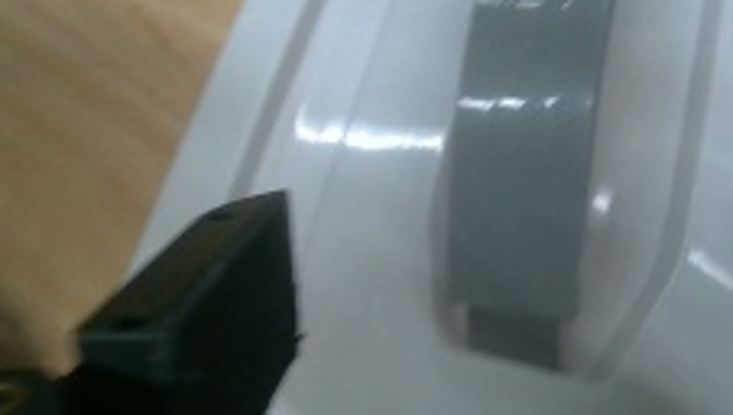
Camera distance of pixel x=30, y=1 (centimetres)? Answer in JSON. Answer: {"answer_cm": 20.7}
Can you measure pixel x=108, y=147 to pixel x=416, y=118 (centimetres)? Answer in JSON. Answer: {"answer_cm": 7.6}
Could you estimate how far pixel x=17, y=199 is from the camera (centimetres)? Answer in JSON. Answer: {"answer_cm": 18.4}
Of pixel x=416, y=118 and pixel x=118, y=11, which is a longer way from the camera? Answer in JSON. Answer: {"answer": "pixel x=118, y=11"}
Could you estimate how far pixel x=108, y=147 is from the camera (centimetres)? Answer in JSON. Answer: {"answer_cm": 18.4}
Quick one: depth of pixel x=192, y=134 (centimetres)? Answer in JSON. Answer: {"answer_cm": 18.0}
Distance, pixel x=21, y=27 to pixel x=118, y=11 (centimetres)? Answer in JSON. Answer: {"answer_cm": 2.7}
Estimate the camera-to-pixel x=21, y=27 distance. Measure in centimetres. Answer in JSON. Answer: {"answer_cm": 20.4}
